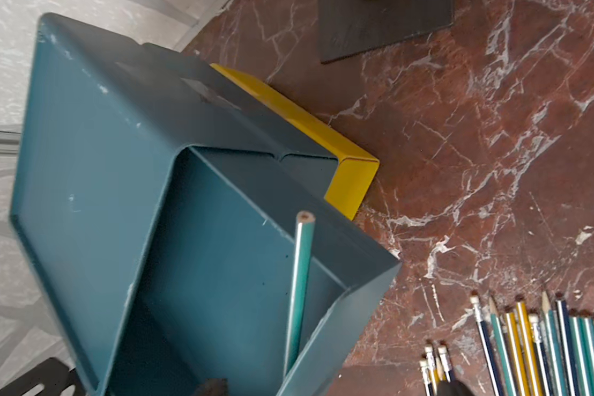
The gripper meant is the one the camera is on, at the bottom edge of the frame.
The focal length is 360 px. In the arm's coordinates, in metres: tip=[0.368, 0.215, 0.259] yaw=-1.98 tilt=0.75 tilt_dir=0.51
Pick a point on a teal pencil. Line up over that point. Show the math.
Teal pencil: pixel (298, 292)
Spot straight below the gripper: (514, 245)
Error right in the image ≈ -0.039 m
Error up in the image ≈ 0.010 m (measured parallel to the ground, though from here the point appears below the landing spot)
Image right, in the arm's axes = (cos(yaw), sin(yaw)) = (cos(-1.98), sin(-1.98)) = (-0.398, -0.917)
Image up, in the arm's axes = (-sin(yaw), cos(yaw)) = (0.917, -0.398)
Move = error right × image right + error up × image up = -0.039 × (-0.398, -0.917) + 0.010 × (0.917, -0.398) = (0.025, 0.032) m
Target = tip + move = (0.368, 0.215) + (0.025, 0.032) = (0.393, 0.247) m
Distance to move = √(0.025² + 0.032²) = 0.041 m
Already lined up (within 0.02 m)? 0.041 ≥ 0.02, so no
